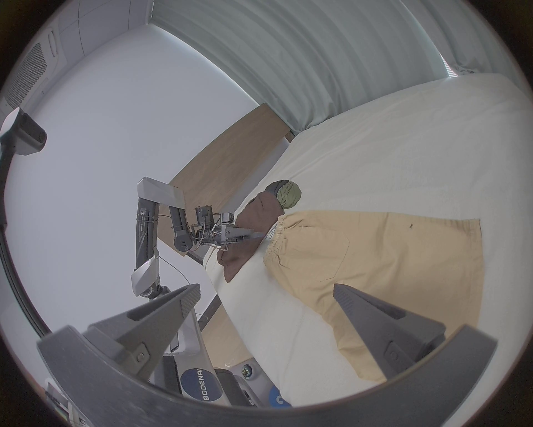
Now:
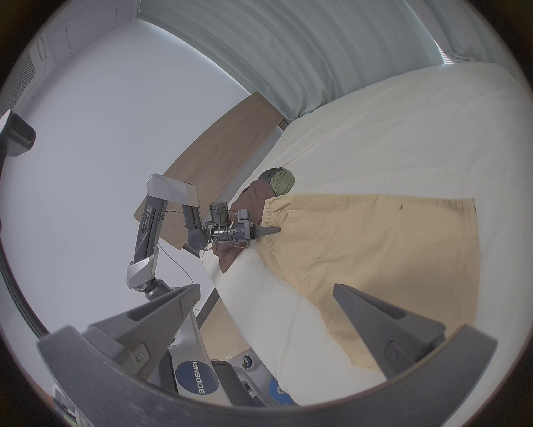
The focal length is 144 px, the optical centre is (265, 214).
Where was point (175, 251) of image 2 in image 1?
[178, 258]
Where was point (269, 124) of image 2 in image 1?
[277, 136]
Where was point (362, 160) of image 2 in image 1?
[368, 177]
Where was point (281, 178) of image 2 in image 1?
[288, 191]
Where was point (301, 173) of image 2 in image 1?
[307, 187]
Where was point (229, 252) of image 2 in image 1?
[234, 262]
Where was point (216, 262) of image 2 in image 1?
[220, 270]
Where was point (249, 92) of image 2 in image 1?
[257, 104]
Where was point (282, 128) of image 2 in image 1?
[289, 140]
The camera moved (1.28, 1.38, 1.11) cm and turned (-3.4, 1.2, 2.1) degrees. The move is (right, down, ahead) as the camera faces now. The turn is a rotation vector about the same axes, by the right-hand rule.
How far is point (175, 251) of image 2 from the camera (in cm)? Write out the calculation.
Same point in image 1: (178, 258)
Lens distortion: too large to triangulate
Estimated depth ≈ 92.0 cm
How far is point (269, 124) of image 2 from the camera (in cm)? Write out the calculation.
Same point in image 1: (277, 136)
Lens distortion: too large to triangulate
Estimated depth ≈ 121.5 cm
